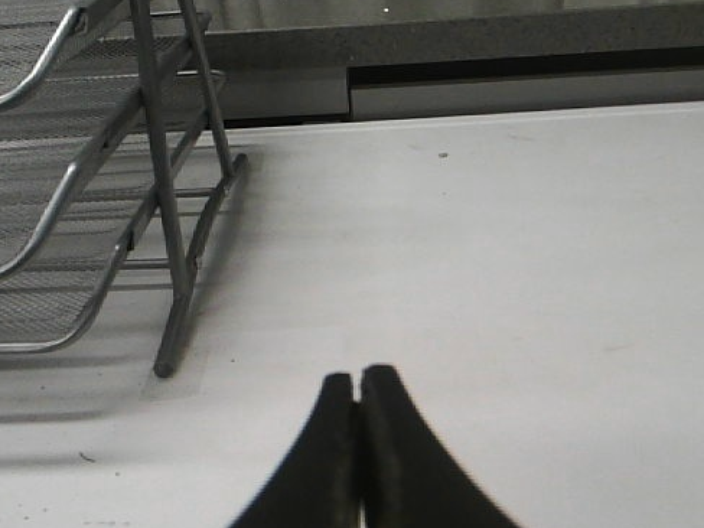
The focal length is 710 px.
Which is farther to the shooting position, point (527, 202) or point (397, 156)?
point (397, 156)

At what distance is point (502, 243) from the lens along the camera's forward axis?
48.5 cm

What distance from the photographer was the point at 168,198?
41.5 cm

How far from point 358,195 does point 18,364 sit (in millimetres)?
270

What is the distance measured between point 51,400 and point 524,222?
0.324 metres

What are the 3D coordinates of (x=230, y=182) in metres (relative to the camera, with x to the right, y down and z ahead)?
(-0.097, -0.065, 0.563)

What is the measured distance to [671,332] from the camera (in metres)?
0.394

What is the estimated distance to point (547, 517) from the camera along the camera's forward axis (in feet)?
0.991

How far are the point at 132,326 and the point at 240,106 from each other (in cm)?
31.4

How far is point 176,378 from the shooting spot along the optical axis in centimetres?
39.0

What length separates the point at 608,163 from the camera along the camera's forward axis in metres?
0.574

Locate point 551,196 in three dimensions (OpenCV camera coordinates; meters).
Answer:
(0.151, -0.051, 0.535)

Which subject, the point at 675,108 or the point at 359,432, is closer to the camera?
the point at 359,432

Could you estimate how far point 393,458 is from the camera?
3.35 inches

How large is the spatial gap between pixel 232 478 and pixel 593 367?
19.1 centimetres

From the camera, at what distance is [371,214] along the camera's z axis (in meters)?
0.531

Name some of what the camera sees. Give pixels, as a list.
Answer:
- rack [56,176]

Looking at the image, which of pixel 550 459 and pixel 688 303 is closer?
pixel 550 459
